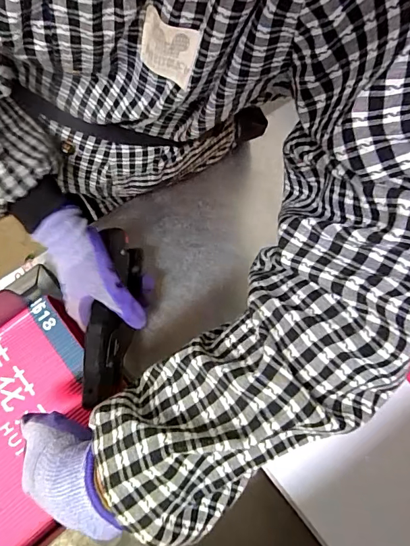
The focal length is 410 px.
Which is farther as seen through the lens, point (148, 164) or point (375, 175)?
point (148, 164)

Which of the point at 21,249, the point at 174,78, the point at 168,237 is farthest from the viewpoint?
the point at 21,249

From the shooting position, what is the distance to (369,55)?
0.637 feet

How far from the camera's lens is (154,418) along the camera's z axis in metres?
0.227

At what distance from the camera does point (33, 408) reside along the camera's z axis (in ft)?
1.290

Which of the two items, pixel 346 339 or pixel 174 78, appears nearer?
pixel 346 339

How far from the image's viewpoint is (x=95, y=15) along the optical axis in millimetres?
219

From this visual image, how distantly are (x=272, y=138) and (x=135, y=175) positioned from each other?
0.840 ft

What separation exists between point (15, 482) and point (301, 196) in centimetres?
36.0

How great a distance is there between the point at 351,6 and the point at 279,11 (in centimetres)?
3.3

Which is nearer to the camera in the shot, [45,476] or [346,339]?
[346,339]

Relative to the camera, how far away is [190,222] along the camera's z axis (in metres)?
0.581

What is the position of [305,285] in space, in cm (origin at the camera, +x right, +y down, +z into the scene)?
(5.6, 0.7, 22.7)

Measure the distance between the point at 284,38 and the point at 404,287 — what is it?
144 millimetres

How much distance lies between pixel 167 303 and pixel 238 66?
1.172 feet

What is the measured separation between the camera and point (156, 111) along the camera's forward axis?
292 millimetres

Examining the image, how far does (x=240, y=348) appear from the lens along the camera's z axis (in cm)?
22.7

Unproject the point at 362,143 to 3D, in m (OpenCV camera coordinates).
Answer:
(0.071, -0.058, 0.183)

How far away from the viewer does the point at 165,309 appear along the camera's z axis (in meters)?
0.547

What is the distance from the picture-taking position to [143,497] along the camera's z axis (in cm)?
20.0

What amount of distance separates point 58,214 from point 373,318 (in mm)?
294

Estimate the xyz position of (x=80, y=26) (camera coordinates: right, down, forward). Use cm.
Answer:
(-6.9, -13.7, 22.7)

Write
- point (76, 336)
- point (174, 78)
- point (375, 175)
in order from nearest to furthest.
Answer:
point (375, 175) < point (174, 78) < point (76, 336)
